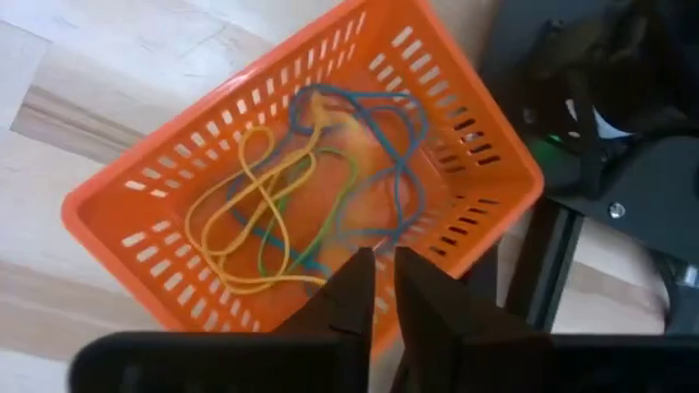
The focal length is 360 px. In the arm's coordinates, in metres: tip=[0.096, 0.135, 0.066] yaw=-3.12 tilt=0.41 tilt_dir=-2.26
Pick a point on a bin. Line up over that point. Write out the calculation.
Bin: at (121, 202)
Going straight down, the gripper lands at: (329, 226)
Offset right in the picture ≈ -0.085 m
Offset up in the picture ≈ 0.016 m
Picture right, in the arm's axes = (cos(yaw), sin(yaw)) = (cos(-3.12), sin(-3.12)) = (-1.000, -0.022)
Picture up, in the arm's axes = (-sin(yaw), cos(yaw)) = (0.022, -1.000)
Move = offset right × picture right + offset up × picture up = -0.085 × (-1.000, -0.022) + 0.016 × (0.022, -1.000) = (0.085, -0.014) m
Target = tip + move = (0.096, 0.135) + (0.085, -0.014) = (0.181, 0.121) m
Distance to move = √(0.085² + (-0.014)²) = 0.086 m
Lined up already (within 0.02 m)? 0.086 ≥ 0.02, so no
